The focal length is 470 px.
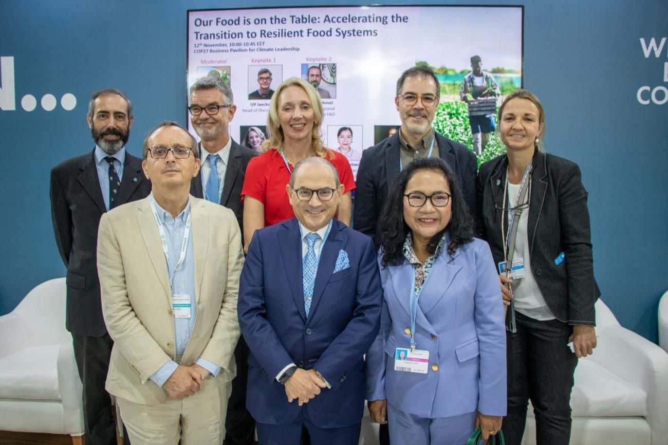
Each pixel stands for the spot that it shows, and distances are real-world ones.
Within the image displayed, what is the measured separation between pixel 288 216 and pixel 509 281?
3.65 feet

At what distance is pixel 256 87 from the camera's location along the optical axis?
155 inches

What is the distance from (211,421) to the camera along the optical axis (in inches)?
80.4

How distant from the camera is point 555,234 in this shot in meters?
2.24

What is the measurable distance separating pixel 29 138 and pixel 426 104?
145 inches

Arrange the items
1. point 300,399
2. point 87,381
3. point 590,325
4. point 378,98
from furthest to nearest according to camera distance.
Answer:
point 378,98 → point 87,381 → point 590,325 → point 300,399

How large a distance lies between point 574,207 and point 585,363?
1858 millimetres

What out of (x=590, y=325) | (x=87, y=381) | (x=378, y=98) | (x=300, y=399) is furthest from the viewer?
(x=378, y=98)

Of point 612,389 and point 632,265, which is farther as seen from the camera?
point 632,265

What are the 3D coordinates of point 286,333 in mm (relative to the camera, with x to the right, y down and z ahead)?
(-186, 437, 1854)

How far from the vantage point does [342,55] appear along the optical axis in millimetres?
3865

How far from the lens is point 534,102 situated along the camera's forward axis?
231cm

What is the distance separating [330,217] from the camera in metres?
1.96

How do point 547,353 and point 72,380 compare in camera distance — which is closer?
point 547,353

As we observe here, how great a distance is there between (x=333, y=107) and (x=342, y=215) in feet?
5.92

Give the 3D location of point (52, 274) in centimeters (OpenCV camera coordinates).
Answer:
(-258, 48, 430)

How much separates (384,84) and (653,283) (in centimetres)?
284

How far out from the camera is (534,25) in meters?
3.88

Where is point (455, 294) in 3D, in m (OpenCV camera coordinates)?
(0.48, 0.28, 1.85)

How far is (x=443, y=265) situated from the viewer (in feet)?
6.25

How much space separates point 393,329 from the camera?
6.38ft

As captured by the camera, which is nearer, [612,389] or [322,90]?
[612,389]

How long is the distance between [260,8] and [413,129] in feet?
7.03
